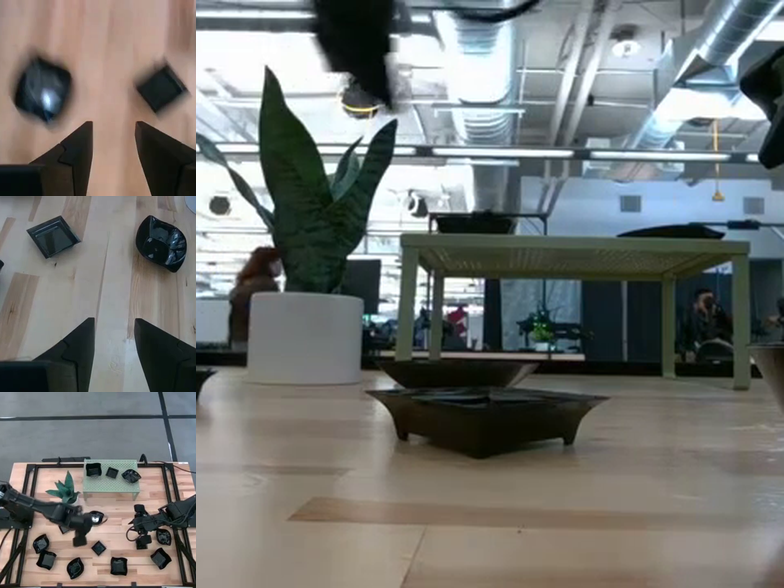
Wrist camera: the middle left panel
- Report the horizontal and vertical correction that brings the gripper in line with the square raised-rim black plate at column 53, row 236. (in mm)
- Left by 84mm, up by 46mm.
- How far above or below the gripper's pointing line does the curled leaf-like black plate at column 162, row 241 sit in the in-hand camera? (in mm)
- Up by 37mm.
- Which direction, left or right, aligns the end effector with the curled leaf-like black plate at column 162, row 241?
- Right.
- find the forward offset of the square raised-rim black plate at column 53, row 236 from the fingertips along the gripper's pointing direction
(in mm)
- Around 205mm.
- Along the approach direction, how far is the curled leaf-like black plate at column 162, row 241 past the fingertips? (in mm)
- Around 210mm.
